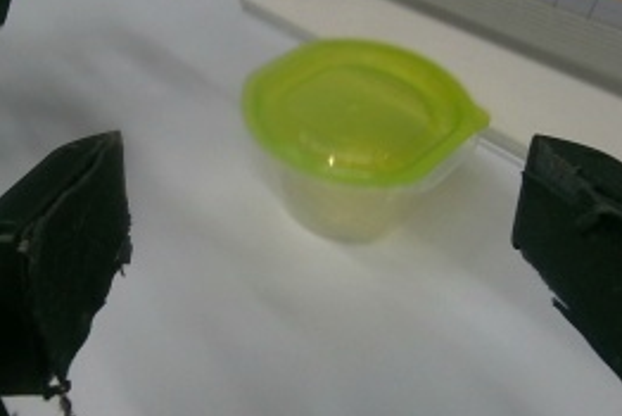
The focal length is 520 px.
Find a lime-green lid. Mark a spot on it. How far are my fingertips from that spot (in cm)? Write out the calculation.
Where the fingertips would meet: at (310, 169), depth ≈ 11.2 cm
Lime-green lid: at (357, 110), depth ≈ 24.8 cm
Forward = object depth − fingertip depth = 24.8 − 11.2 = 13.6 cm
Right of the fingertips ≈ 3.3 cm
Down from the fingertips ≈ -2.0 cm
Distance = √(forward² + right² + down²) = √(13.6² + 3.3² + (-2.0)²) = 14.1 cm
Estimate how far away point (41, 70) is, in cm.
38.3
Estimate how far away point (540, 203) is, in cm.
8.8
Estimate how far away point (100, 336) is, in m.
0.228
